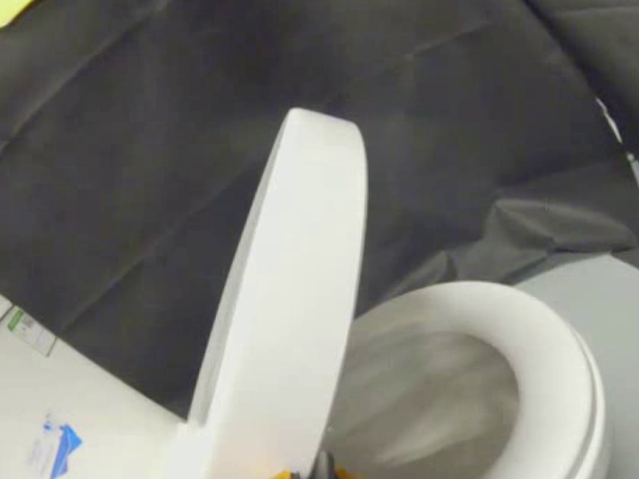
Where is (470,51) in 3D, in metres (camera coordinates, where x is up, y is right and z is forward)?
(0.458, 0.307, 0.822)

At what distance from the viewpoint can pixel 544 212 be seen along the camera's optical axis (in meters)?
0.979

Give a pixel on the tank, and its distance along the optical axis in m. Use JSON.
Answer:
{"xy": [7, 444], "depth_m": 0.317}

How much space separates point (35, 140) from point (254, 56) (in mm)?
472

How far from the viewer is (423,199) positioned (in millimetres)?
1009

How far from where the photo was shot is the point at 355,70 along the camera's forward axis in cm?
84.9

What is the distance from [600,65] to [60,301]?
126.5 cm

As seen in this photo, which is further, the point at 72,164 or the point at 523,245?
the point at 523,245

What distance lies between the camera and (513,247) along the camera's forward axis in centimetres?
103.8

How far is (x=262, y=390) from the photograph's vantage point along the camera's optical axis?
124 millimetres

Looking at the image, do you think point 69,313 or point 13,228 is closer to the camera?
point 13,228

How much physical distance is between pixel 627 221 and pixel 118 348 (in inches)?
50.48

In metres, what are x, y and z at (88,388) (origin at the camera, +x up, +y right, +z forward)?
(-0.205, -0.290, 0.480)

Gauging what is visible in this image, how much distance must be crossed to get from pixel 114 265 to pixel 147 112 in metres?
0.387

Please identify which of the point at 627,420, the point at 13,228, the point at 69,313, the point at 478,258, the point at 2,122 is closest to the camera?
the point at 627,420

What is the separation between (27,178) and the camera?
78.7 centimetres

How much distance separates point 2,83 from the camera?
2.235 ft

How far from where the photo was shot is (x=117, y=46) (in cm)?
72.5
